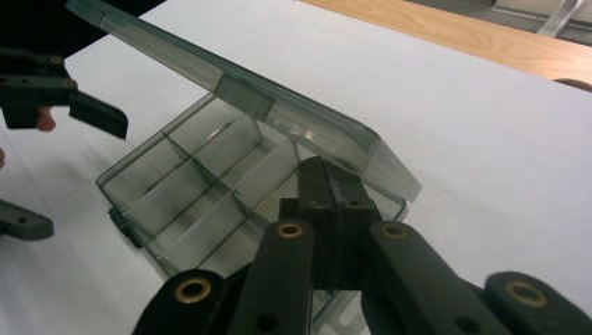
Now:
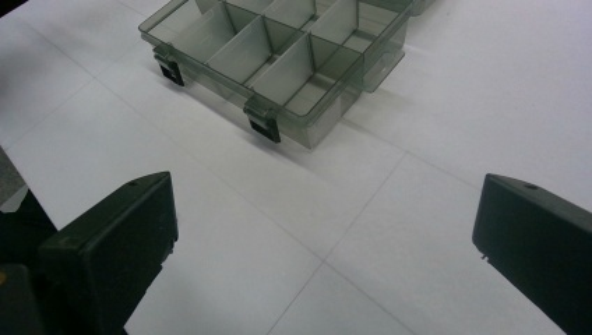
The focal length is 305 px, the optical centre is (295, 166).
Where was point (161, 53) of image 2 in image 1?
[114, 219]
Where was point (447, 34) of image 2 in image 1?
[443, 219]
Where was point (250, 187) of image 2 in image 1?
out of view
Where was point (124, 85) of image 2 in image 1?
[78, 229]
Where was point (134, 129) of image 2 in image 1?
[76, 298]
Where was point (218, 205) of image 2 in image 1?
out of view
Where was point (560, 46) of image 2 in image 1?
[574, 263]
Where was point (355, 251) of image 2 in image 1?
out of view
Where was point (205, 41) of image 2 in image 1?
[170, 198]
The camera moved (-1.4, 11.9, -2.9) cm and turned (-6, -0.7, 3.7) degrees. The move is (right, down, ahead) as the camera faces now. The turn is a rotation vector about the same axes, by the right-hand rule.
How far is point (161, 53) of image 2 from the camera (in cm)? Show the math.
Match in image 1: (114, 219)
Lens distortion: small
Corrected for the turn = (114, 219) rotated by (6, 0.7, -3.7) degrees = (124, 197)
Disparity in y = 197 − 53 = 144 px
Pixels from centre = 197 − 166 = 31 px
Depth = (focal length × move down − pixels from centre × move ahead) / disparity = (305 × 11.9 − 31 × (-2.9)) / 144 = (3629.5 − (-89.9)) / 144 = 3719.4 / 144 = 25.8 cm
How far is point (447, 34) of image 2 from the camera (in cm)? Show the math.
Match in image 1: (443, 219)
Lens distortion: small
Corrected for the turn = (443, 219) rotated by (6, 0.7, -3.7) degrees = (448, 177)
Disparity in y = 177 − 34 = 143 px
Pixels from centre = 177 − 166 = 11 px
Depth = (focal length × move down − pixels from centre × move ahead) / disparity = (305 × 11.9 − 11 × (-2.9)) / 143 = (3629.5 − (-31.9)) / 143 = 3661.4 / 143 = 25.6 cm
